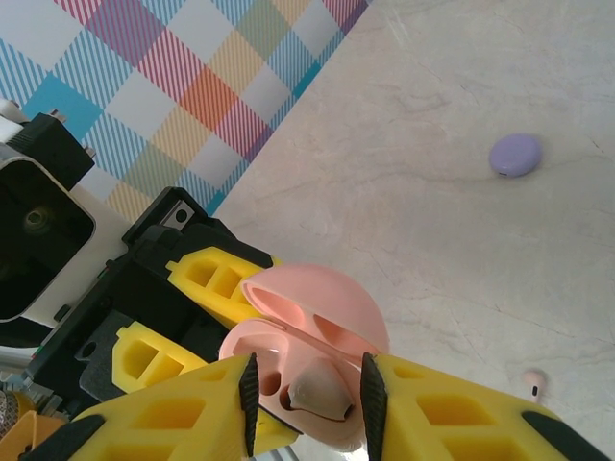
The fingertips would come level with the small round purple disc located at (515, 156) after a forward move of 32.6 cm.
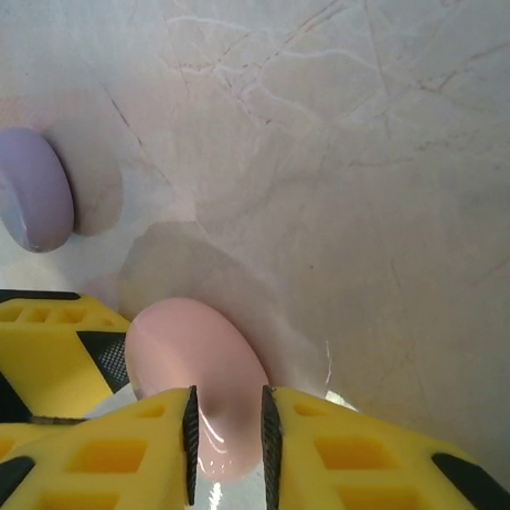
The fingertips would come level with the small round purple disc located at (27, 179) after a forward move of 7.7 cm.
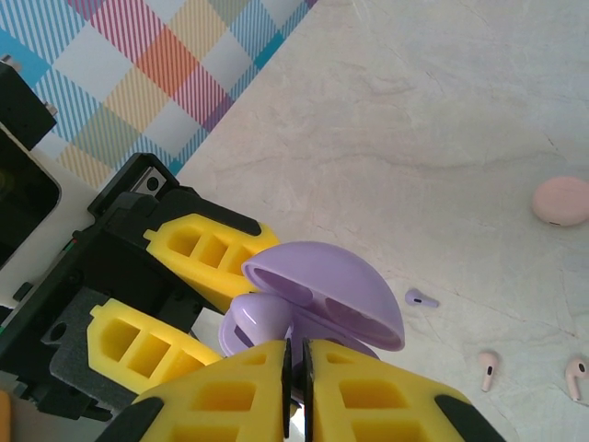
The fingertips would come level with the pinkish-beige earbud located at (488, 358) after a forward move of 17.2 cm.
